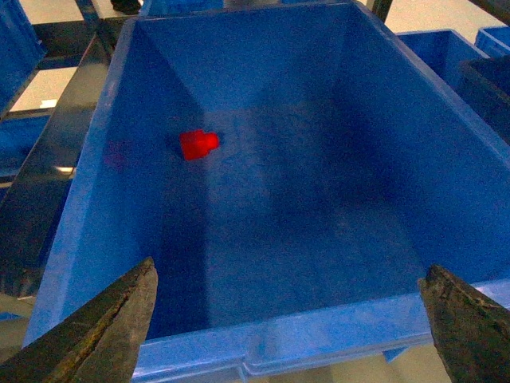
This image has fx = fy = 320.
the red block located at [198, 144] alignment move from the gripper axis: 11.2 cm to the left and 10.7 cm down
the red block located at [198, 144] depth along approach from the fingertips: 39.8 cm
